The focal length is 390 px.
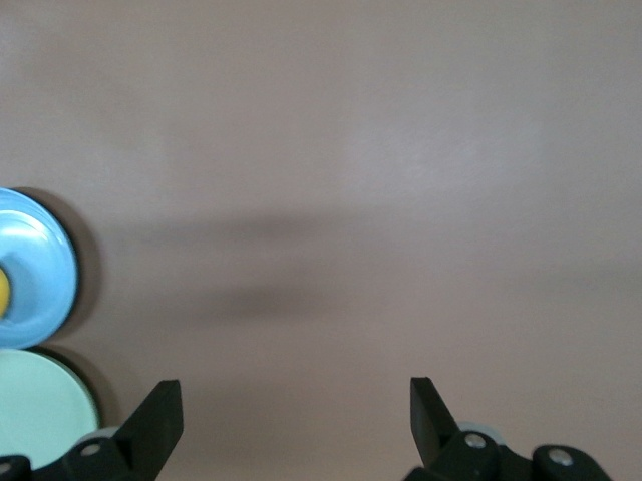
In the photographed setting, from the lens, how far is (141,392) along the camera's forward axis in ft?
1.633

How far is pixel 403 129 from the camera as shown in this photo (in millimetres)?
430

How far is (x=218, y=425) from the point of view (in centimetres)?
49.4

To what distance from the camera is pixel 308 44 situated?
427mm

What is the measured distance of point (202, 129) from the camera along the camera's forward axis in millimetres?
449

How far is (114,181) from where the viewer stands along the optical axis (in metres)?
0.466

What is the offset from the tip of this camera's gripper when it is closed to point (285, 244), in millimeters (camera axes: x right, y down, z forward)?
(-34, -57, 294)

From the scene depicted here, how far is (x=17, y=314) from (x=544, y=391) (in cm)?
65.0

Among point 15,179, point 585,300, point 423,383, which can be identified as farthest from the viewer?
point 15,179

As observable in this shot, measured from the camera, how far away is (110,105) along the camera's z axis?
454mm

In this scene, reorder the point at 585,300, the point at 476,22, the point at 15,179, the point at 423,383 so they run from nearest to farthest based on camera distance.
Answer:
the point at 423,383 < the point at 476,22 < the point at 585,300 < the point at 15,179

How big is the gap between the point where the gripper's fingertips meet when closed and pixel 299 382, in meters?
0.334

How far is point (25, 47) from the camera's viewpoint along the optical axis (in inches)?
17.89

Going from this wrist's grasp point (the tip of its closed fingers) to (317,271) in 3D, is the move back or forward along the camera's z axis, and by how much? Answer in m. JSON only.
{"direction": "forward", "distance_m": 0.294}

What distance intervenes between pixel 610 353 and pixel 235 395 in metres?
0.448

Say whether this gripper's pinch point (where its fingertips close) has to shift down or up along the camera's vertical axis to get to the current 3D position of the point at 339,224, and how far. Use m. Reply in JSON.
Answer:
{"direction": "up", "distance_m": 0.080}

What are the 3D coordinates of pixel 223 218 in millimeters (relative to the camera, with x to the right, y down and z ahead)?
(-119, -27, 460)

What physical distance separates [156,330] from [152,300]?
39 millimetres

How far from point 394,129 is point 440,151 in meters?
0.057

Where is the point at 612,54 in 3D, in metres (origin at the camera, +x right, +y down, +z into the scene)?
(0.302, -0.196, 0.403)

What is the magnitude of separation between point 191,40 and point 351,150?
22.2 centimetres

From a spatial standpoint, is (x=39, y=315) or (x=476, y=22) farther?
(x=39, y=315)

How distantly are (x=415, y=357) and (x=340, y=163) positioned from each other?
24.4 centimetres

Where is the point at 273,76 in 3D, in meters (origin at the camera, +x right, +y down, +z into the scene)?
(-0.056, -0.186, 0.435)

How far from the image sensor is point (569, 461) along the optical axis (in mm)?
92
